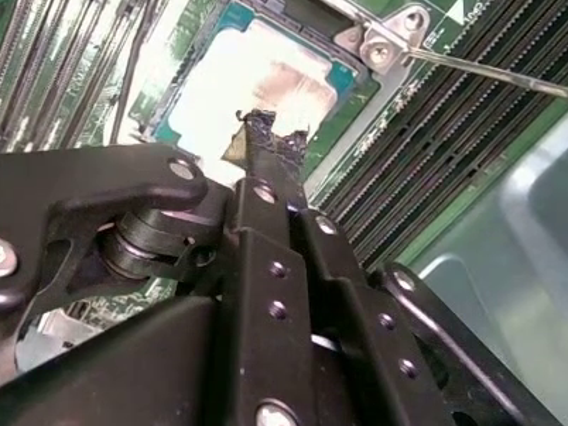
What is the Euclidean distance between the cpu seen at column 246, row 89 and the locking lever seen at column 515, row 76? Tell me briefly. Straight line: 0.075 meters.
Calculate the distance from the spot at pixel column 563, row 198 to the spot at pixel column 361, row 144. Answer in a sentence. They're about 0.064 meters apart.
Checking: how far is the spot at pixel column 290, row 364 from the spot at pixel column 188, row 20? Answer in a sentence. That's roughly 0.122 meters.
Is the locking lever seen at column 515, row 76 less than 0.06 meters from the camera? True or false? false
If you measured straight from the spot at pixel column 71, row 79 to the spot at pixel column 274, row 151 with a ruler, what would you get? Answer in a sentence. They're about 0.072 meters apart.
